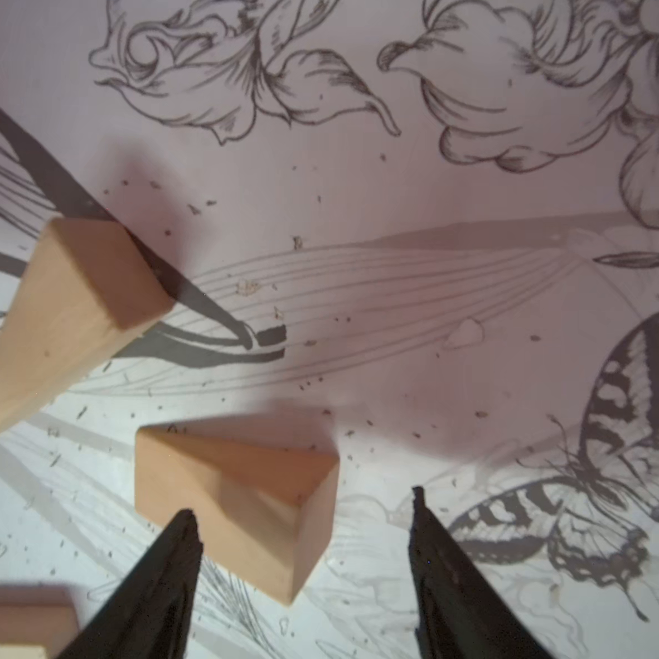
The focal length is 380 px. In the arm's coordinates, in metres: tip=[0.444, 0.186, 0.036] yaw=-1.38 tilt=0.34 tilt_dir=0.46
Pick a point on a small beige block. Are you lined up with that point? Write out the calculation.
Small beige block: at (261, 495)
Where the gripper would land: (304, 530)
Gap right in the image ≈ -0.012 m
Gap up in the image ≈ 0.006 m
Image right, in the arm's axes = (cos(yaw), sin(yaw)) = (cos(-1.38), sin(-1.38)) = (0.190, -0.982)
Image up, in the arm's axes = (-sin(yaw), cos(yaw)) = (0.982, 0.190)
Move = gap right × image right + gap up × image up = -0.012 × (0.190, -0.982) + 0.006 × (0.982, 0.190) = (0.004, 0.013) m
New position = tip + move = (0.444, 0.186) + (0.004, 0.013) = (0.448, 0.199) m
Distance to move = √(0.004² + 0.013²) = 0.014 m
Lined up (within 0.02 m)? 0.014 < 0.02, so yes
